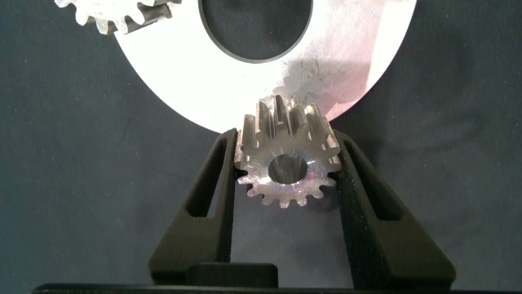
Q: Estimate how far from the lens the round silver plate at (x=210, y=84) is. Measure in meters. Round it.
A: Approx. 0.14 m.
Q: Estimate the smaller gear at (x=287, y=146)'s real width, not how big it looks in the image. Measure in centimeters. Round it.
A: Approx. 4 cm.
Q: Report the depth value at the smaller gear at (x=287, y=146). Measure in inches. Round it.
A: Approx. 4 in.
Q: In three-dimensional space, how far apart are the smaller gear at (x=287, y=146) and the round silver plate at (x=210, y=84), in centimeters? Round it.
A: Approx. 6 cm.
